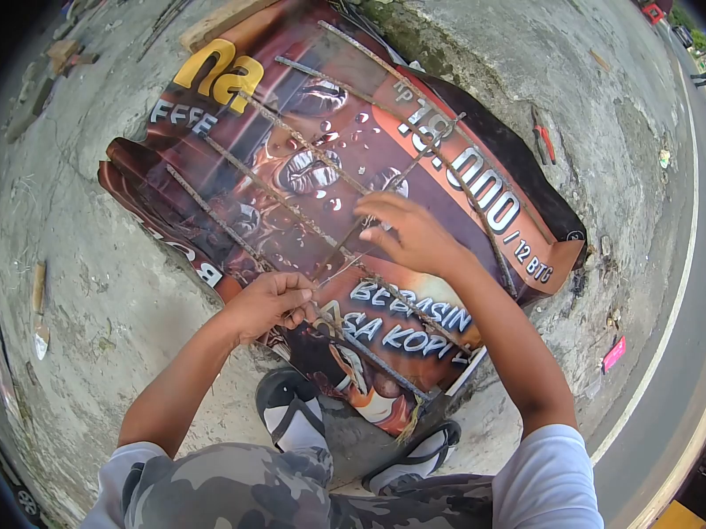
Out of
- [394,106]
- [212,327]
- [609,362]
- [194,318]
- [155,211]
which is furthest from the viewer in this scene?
[609,362]

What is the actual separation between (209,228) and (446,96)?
59.0cm

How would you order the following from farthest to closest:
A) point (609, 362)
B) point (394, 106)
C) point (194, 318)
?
1. point (609, 362)
2. point (394, 106)
3. point (194, 318)

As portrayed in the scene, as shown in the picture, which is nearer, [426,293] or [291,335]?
[291,335]

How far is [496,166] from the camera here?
556mm

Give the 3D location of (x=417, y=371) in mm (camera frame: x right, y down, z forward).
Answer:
(145, 240, 568)

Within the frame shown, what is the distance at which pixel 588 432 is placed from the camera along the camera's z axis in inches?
24.23

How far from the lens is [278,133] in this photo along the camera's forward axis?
0.530 meters

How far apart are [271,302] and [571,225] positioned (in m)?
0.672

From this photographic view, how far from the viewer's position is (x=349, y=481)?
49.0 centimetres

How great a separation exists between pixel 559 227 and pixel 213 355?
29.73 inches

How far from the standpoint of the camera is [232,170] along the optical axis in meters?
0.521

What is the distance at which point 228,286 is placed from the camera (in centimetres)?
40.2

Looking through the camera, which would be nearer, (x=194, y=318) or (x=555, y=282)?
(x=194, y=318)

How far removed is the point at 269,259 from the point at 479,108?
21.55 inches

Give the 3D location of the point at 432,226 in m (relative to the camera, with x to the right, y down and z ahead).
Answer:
(0.098, -0.047, 0.325)

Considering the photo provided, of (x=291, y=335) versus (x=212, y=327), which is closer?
(x=212, y=327)

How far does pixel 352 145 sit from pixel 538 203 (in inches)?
18.25

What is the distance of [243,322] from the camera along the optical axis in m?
0.302

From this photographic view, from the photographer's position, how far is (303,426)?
40.1 centimetres

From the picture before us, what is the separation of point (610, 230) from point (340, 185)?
2.615 ft

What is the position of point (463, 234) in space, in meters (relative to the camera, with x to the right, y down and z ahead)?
(0.253, -0.072, 0.589)

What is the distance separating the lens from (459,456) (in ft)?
1.733
